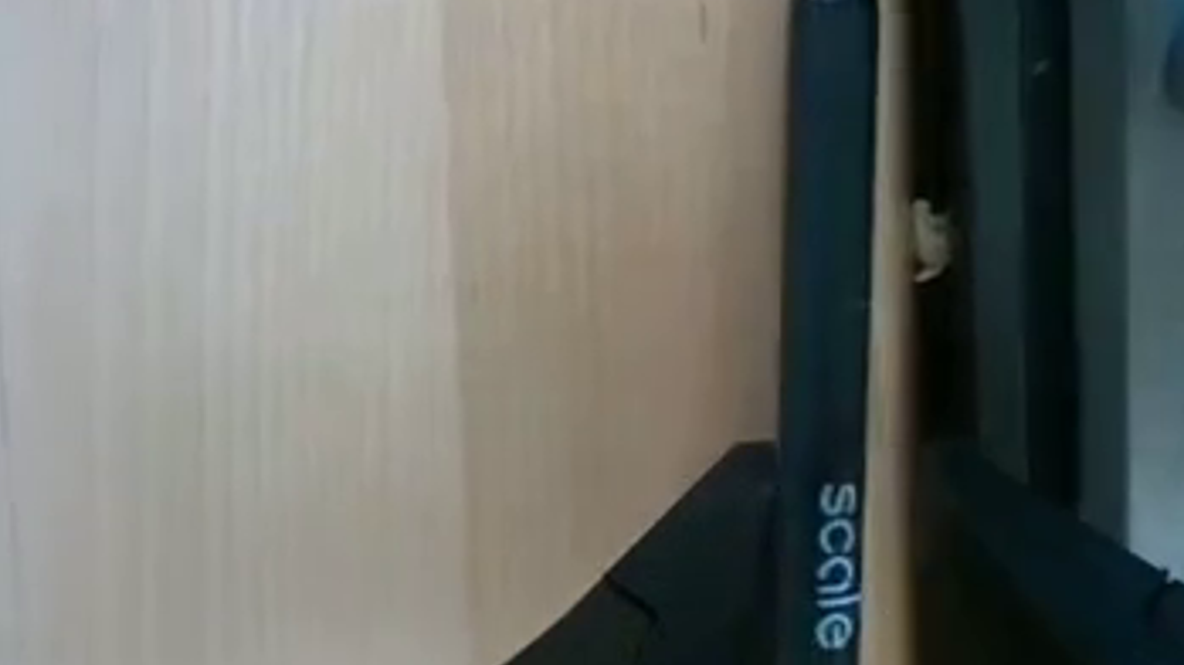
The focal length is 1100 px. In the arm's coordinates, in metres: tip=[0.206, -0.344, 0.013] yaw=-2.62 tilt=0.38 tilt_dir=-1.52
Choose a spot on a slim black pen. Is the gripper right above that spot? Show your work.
Slim black pen: at (826, 266)
Spot straight below the gripper: (816, 488)
Offset right in the image ≈ 0.001 m
Offset up in the image ≈ 0.024 m
Image right, in the arm's axes = (cos(yaw), sin(yaw)) = (cos(-2.62), sin(-2.62)) = (-0.867, -0.498)
Image up, in the arm's axes = (-sin(yaw), cos(yaw)) = (0.498, -0.867)
Move = offset right · image right + offset up · image up = 0.001 · (-0.867, -0.498) + 0.024 · (0.498, -0.867) = (0.011, -0.021) m
New position = tip + move = (0.206, -0.344) + (0.011, -0.021) = (0.217, -0.365) m
Length of the move = √(0.011² + (-0.021)²) = 0.024 m
Lined up (within 0.02 m)? 0.024 ≥ 0.02, so no
